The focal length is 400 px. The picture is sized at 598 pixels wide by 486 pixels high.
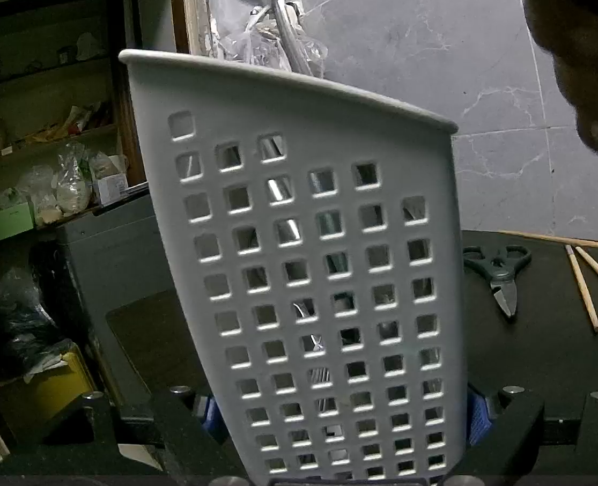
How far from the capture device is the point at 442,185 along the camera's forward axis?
0.08 metres

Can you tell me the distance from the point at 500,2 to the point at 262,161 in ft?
1.72

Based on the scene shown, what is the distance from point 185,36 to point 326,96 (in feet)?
3.09

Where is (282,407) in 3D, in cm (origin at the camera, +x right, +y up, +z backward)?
(-0.5, -4.1, -9.6)

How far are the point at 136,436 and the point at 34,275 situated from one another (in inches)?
70.29

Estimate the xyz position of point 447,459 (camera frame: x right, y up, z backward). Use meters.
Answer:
(0.039, -0.059, -0.094)

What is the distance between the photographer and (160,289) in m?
1.15

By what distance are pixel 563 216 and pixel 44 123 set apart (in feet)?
6.78

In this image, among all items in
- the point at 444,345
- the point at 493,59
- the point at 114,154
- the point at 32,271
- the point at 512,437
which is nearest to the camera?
the point at 512,437

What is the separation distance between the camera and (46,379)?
125.4 cm

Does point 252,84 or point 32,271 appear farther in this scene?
point 32,271

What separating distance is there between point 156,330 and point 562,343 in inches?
15.06

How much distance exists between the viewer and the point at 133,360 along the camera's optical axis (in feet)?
1.16

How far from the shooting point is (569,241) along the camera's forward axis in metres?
0.42

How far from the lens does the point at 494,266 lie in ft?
1.22

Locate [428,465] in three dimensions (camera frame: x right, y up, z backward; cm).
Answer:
(3.4, -6.1, -9.5)

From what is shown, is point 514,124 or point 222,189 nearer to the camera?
point 222,189

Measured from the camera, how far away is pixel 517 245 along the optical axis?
0.41 meters

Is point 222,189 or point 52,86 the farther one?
point 52,86

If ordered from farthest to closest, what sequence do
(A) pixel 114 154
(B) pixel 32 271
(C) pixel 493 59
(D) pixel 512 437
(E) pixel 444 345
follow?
(A) pixel 114 154, (B) pixel 32 271, (C) pixel 493 59, (E) pixel 444 345, (D) pixel 512 437

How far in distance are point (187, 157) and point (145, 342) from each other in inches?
13.97

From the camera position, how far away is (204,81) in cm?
7.9

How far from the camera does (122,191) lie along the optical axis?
1.81m
